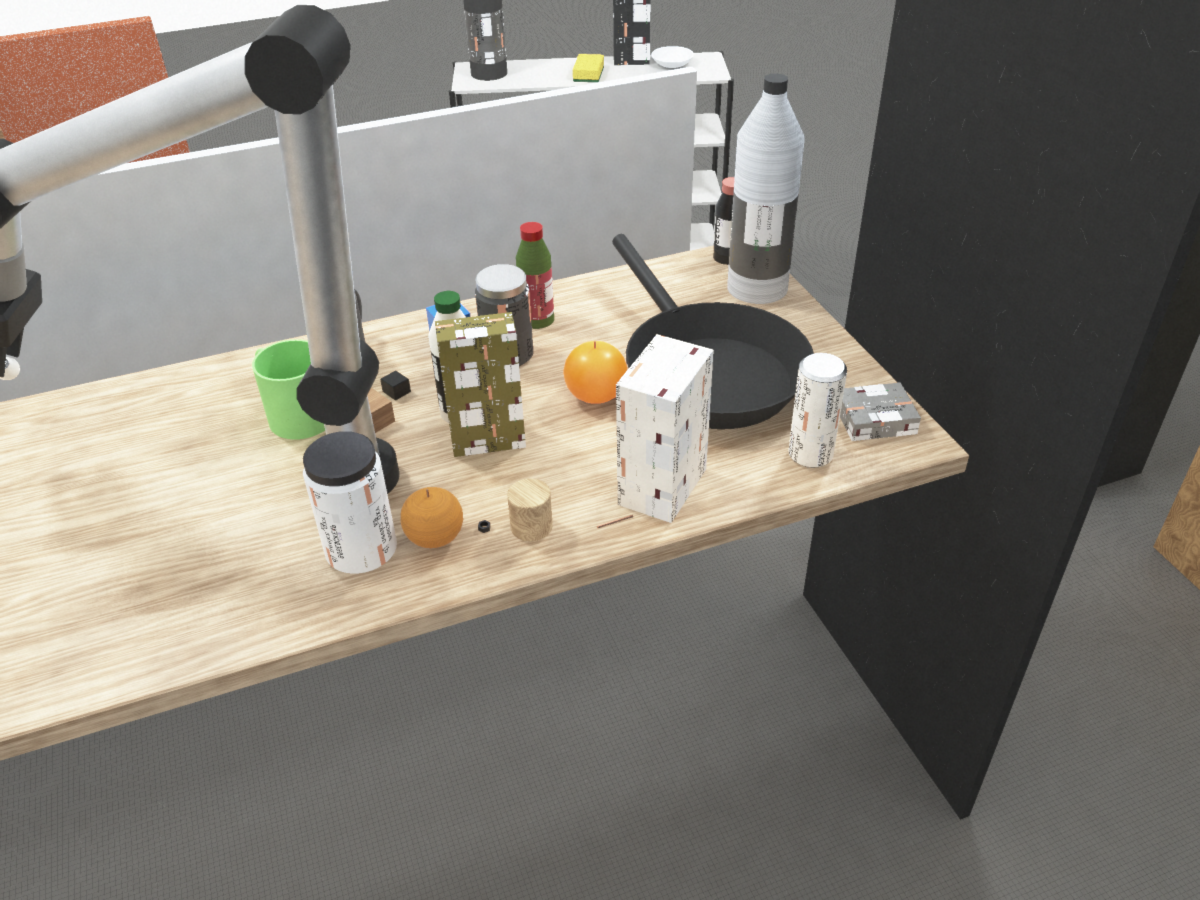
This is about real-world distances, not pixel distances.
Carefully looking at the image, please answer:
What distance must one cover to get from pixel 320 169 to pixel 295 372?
0.432 meters

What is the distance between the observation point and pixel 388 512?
3.717ft

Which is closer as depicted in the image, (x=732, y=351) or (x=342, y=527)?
(x=342, y=527)

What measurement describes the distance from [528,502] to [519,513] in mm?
16

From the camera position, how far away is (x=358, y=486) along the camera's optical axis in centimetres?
107.1

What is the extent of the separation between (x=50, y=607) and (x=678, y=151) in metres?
1.203

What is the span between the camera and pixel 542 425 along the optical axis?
52.47 inches

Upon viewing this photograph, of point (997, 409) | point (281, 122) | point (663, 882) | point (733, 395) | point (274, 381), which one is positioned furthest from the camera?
point (663, 882)

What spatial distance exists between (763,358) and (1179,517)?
1.415 meters

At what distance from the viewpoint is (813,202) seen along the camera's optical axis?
3689 mm

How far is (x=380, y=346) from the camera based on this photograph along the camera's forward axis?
1.468 meters

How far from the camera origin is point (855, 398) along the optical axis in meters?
1.317

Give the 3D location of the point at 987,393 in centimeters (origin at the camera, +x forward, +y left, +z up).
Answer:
(154.7, -56.1, 8.2)

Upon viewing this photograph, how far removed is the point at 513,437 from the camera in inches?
50.65

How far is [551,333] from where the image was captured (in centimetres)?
148.3

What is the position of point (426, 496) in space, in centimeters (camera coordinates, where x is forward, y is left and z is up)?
(114.8, 18.6, -5.0)

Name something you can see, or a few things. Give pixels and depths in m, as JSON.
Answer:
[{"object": "cylinder", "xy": [530, 509], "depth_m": 1.148}, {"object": "box", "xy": [878, 412], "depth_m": 1.296}]

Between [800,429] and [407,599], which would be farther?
[800,429]
